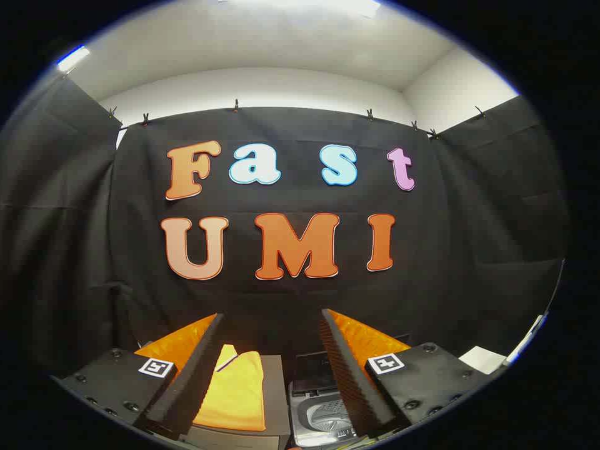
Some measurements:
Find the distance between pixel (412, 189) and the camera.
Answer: 1089 mm
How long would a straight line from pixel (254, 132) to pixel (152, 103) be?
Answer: 854 mm
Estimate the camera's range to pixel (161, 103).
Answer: 843 mm
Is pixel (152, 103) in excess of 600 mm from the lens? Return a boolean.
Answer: true
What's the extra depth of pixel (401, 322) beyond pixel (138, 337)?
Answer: 399 mm
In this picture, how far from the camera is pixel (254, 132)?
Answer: 934 mm
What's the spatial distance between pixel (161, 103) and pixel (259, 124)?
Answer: 758 mm
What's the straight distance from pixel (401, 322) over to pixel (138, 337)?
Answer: 1519 mm
